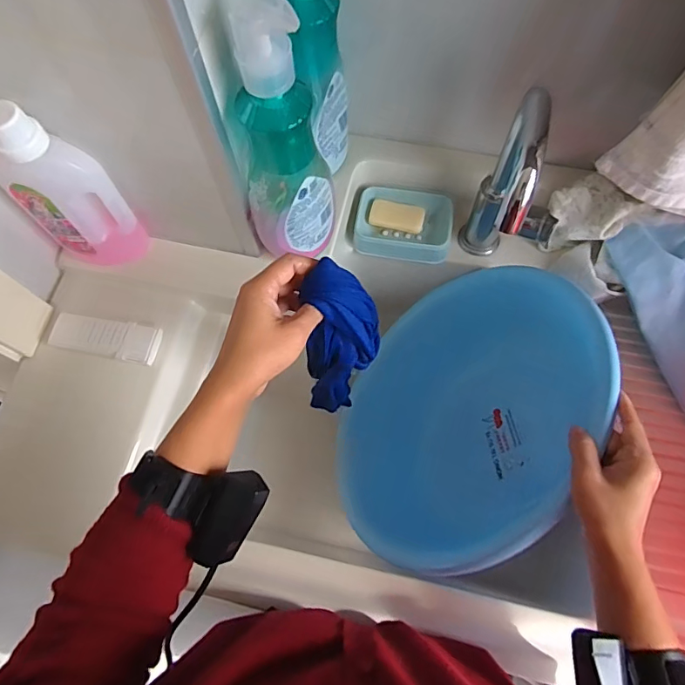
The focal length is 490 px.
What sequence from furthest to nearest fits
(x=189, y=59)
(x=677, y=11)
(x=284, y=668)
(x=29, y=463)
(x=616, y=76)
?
(x=616, y=76) → (x=677, y=11) → (x=29, y=463) → (x=189, y=59) → (x=284, y=668)

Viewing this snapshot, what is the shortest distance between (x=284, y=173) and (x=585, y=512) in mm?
397

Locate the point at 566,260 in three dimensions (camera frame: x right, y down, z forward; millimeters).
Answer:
(286, -105, 627)

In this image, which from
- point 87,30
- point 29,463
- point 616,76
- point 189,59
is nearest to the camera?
point 189,59

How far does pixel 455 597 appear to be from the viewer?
496 millimetres

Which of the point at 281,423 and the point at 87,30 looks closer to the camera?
the point at 87,30

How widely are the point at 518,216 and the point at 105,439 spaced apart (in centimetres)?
56.4

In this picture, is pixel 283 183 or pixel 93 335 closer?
pixel 283 183

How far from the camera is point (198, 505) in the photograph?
14.10 inches

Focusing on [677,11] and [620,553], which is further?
[677,11]

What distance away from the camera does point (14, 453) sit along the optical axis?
0.569 m

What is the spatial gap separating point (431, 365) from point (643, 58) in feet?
1.713

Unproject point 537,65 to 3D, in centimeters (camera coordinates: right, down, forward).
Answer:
(30.5, -43.3, 76.8)

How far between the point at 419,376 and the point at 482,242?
211 mm

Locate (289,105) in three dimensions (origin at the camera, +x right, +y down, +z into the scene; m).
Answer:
(-0.044, -0.198, 0.411)

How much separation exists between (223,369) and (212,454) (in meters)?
0.065

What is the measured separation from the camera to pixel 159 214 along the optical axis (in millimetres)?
735

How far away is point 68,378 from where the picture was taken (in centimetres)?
60.6

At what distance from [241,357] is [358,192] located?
0.385 m

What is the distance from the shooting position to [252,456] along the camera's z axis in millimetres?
705

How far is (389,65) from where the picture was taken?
0.838 metres

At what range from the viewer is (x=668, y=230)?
1.919ft

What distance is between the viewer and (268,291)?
14.81 inches
